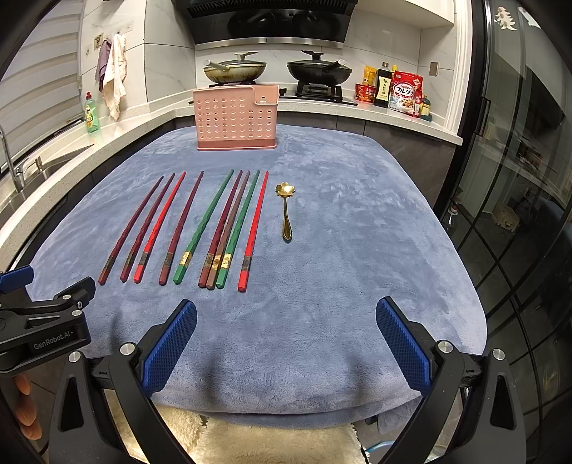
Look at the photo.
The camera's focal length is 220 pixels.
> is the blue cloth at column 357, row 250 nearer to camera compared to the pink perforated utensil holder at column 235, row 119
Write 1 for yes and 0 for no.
1
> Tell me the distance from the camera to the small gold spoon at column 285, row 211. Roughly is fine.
12in
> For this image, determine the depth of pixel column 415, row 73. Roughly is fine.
39in
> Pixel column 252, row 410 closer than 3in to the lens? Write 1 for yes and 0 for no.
0
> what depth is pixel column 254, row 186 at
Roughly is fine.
13in
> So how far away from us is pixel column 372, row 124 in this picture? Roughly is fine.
31in
